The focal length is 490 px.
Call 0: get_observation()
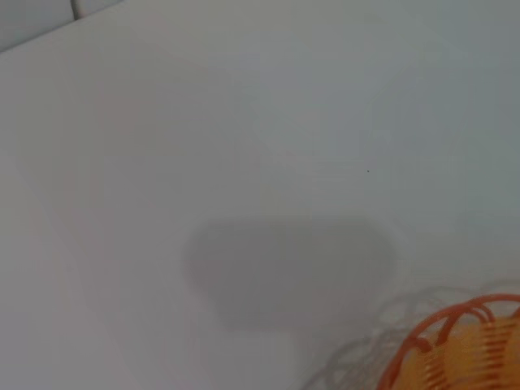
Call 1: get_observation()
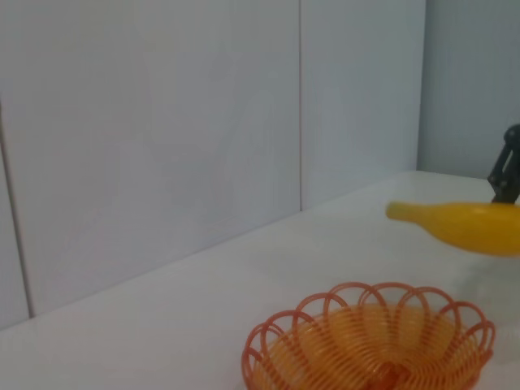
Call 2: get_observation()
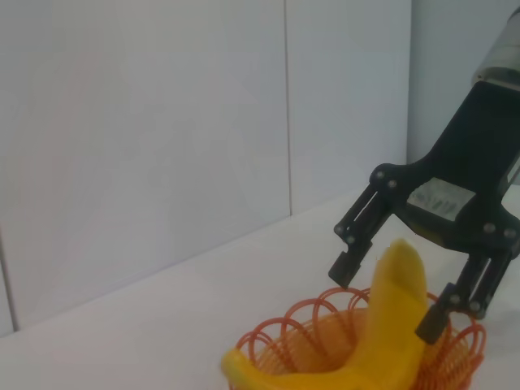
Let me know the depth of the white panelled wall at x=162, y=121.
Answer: approximately 0.487 m
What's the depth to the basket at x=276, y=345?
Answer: approximately 0.319 m
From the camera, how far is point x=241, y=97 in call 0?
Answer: approximately 0.297 m
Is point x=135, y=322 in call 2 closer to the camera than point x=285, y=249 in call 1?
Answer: yes
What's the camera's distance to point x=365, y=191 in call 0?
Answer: approximately 0.267 m
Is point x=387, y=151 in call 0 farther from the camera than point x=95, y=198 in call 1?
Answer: no
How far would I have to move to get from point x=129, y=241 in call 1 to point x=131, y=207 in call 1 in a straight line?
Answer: approximately 0.034 m
